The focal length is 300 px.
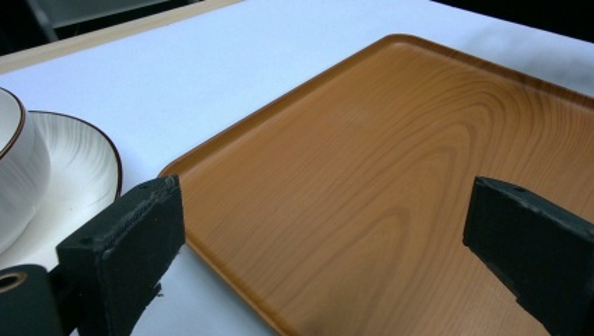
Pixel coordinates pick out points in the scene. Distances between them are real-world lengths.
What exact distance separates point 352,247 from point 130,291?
14.1 cm

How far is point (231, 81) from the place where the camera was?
0.317m

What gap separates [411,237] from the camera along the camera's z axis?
19.2cm

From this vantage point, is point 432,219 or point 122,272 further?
point 432,219

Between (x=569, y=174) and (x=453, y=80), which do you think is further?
(x=453, y=80)

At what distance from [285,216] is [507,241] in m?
0.137

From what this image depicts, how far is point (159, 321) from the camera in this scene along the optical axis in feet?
0.501

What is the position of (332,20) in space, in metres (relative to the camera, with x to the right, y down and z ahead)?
(0.055, -0.219, 0.449)

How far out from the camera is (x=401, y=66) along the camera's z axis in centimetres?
35.5

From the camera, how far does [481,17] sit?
0.494 metres

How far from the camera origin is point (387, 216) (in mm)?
203

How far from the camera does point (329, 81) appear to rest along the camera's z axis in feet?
1.053

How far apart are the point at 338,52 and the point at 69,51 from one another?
335mm

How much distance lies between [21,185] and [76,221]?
4.8cm

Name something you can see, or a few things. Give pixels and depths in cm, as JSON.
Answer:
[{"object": "white saucer", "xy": [77, 174], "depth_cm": 20.5}, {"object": "white bowl", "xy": [17, 168], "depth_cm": 13.7}, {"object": "bare wooden tray", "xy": [391, 174], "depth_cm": 23.0}]

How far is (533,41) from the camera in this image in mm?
437

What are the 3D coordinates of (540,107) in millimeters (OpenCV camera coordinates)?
(252, -62, 309)

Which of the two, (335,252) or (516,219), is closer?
(516,219)
